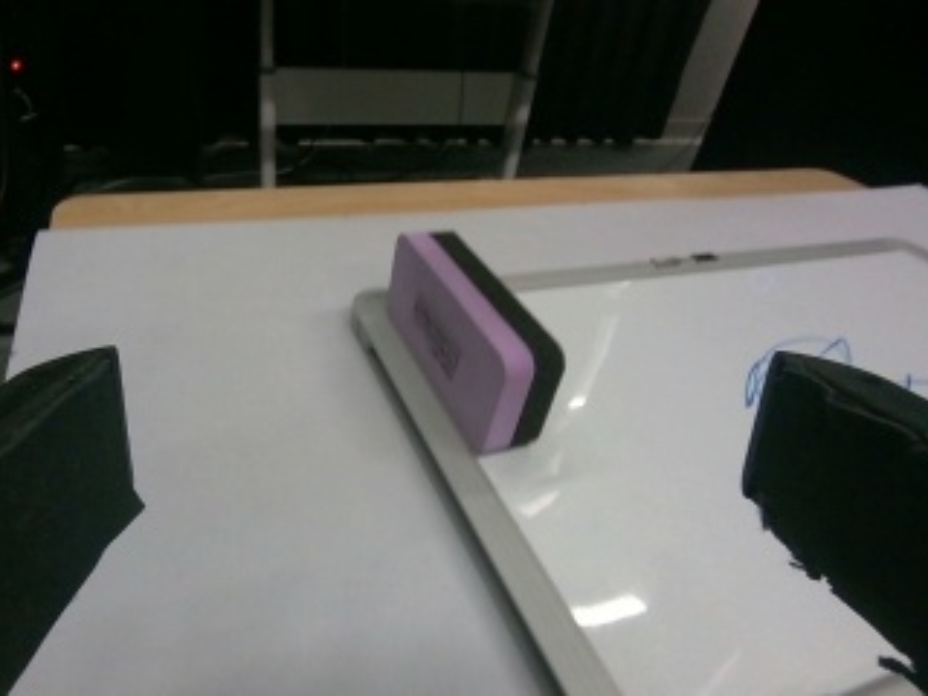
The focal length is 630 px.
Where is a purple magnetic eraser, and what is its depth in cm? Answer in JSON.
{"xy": [491, 358], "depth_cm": 23.9}
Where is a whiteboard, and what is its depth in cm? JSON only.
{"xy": [665, 601], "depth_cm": 21.5}
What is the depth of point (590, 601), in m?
0.212
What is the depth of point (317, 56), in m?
1.859
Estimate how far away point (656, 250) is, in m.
0.445
